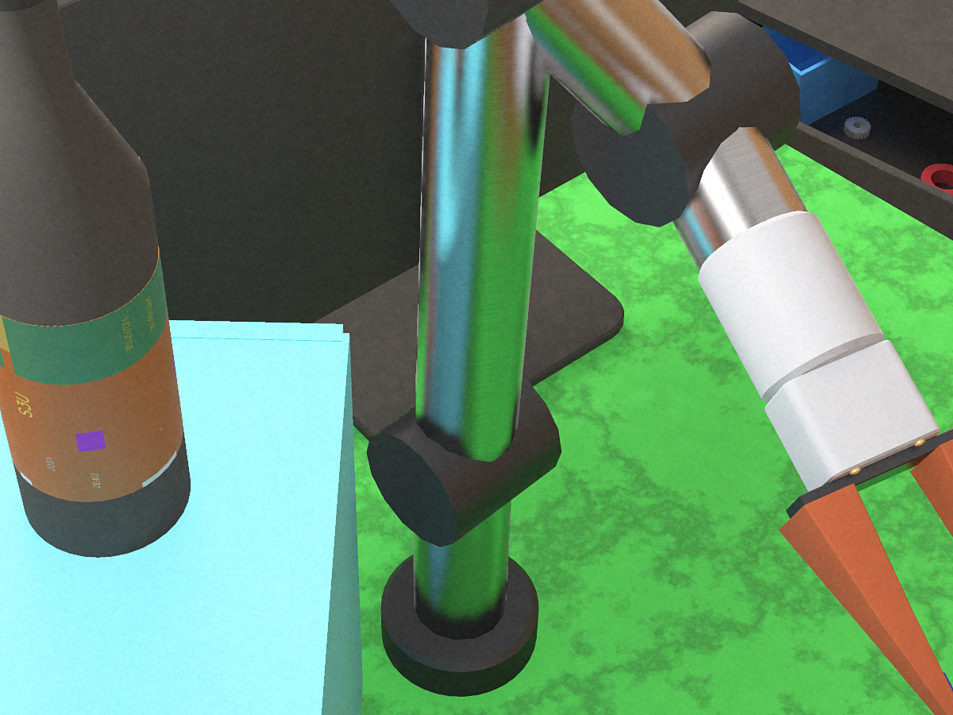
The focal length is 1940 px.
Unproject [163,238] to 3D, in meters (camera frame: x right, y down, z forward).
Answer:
(-0.183, -0.069, 1.136)

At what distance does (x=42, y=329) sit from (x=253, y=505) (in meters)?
0.167

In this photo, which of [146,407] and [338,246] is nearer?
[146,407]

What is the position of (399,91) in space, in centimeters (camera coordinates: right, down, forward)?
(-4.7, -16.4, 119.7)

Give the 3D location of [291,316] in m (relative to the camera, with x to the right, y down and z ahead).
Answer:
(-0.121, -0.027, 1.262)

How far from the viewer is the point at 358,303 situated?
1395 millimetres

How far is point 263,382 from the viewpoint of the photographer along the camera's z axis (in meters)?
0.937

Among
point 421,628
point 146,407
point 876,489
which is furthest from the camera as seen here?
point 876,489

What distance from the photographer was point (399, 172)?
49.03 inches

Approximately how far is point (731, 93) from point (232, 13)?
1.028 feet

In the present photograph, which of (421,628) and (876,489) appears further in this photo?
(876,489)

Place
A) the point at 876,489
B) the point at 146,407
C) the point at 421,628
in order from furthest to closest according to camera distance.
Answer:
1. the point at 876,489
2. the point at 421,628
3. the point at 146,407

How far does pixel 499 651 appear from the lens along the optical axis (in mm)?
1166

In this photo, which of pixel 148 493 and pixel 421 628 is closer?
pixel 148 493

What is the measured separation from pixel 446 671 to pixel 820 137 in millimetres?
1062

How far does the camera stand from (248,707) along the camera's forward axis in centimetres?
81.4

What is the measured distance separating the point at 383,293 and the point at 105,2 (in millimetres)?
444

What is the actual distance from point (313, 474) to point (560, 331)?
0.505 meters

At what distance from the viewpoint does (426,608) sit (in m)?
1.163

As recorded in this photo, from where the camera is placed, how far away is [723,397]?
4.445 ft

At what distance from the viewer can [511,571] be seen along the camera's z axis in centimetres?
120.7

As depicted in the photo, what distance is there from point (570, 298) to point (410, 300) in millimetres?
115

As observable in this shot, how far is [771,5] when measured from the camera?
2.180 m
